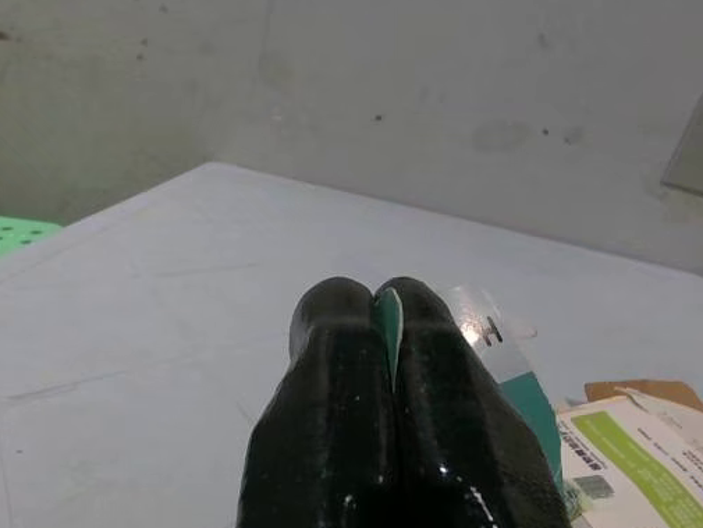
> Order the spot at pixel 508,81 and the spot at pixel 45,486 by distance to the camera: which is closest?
The spot at pixel 45,486
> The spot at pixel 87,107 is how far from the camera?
~85 centimeters
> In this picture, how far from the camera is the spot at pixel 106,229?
~48 centimeters
